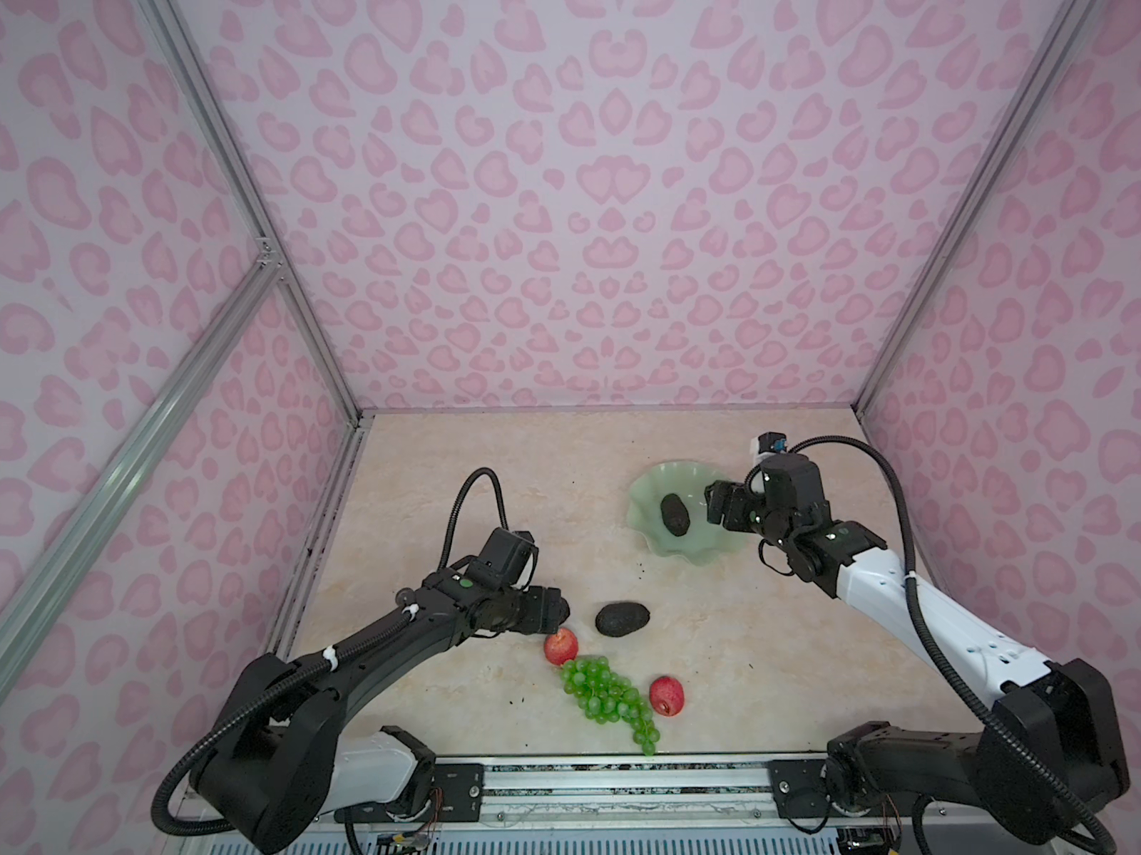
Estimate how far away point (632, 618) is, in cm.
87.0
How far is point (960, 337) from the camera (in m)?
0.960
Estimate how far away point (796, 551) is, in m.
0.613
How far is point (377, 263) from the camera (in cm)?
99.0
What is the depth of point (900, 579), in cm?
53.7
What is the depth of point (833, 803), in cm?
72.7
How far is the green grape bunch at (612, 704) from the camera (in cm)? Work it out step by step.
Endpoints: (571, 659), (654, 748)
Actual size ≈ 17.2 cm
Size in the image = sqrt((654 - 571)^2 + (748 - 659)^2) = 122 px
Focal length ≈ 530 px
Distance from the camera = focal length * actual size / size in the image = 530 * 17.2 / 122 = 74.7 cm
